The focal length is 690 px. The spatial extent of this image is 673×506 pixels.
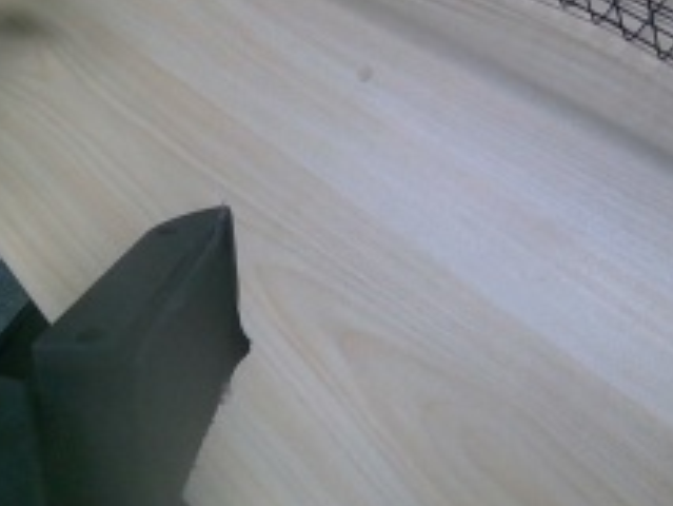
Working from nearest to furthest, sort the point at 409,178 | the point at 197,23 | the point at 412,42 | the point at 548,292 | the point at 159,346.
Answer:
the point at 159,346 → the point at 548,292 → the point at 409,178 → the point at 412,42 → the point at 197,23

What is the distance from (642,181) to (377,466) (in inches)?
4.50

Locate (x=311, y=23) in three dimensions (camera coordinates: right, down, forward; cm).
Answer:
(-1.0, -9.5, 28.1)

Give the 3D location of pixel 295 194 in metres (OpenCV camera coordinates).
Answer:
(-0.014, -0.022, 0.253)

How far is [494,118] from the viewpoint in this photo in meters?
0.23

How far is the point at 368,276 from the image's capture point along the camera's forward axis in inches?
8.95

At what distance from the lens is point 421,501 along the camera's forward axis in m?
0.20

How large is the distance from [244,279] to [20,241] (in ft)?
0.41

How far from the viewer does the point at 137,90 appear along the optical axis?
1.042 feet

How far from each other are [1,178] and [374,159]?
19.6 cm

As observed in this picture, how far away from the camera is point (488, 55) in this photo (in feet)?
0.77

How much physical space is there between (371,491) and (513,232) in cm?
8.7

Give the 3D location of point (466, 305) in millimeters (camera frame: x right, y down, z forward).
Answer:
(40, 16, 208)

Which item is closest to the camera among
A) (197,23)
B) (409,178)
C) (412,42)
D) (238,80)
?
(409,178)

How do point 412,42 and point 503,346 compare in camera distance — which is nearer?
point 503,346

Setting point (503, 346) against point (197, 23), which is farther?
point (197, 23)

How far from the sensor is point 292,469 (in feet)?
0.71

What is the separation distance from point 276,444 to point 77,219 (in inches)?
5.62

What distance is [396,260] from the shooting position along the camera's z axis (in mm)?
224

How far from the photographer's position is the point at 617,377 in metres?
0.18

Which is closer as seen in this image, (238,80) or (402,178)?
(402,178)

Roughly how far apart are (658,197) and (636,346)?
44 mm

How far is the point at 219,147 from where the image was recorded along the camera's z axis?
0.28 m
